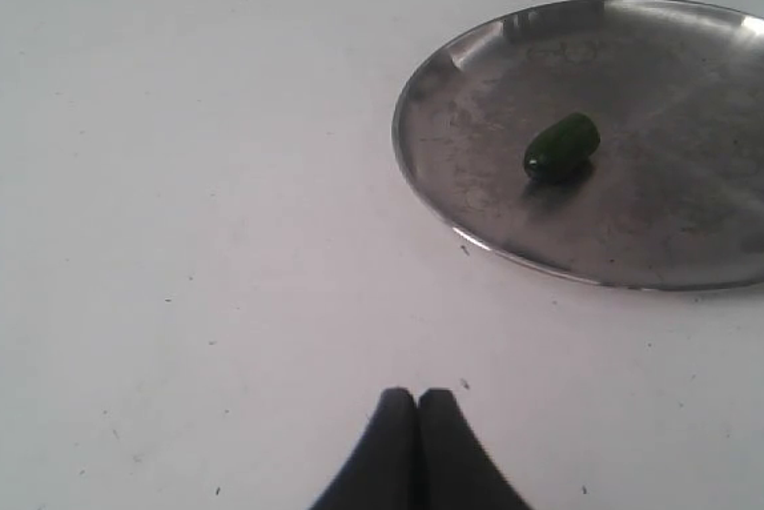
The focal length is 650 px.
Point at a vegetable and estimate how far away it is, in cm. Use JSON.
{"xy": [565, 144], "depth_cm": 32.2}
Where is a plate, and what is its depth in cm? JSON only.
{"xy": [704, 191], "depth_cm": 31.5}
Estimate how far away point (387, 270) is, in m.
0.30
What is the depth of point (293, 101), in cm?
41.0
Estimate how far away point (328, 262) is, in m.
0.30
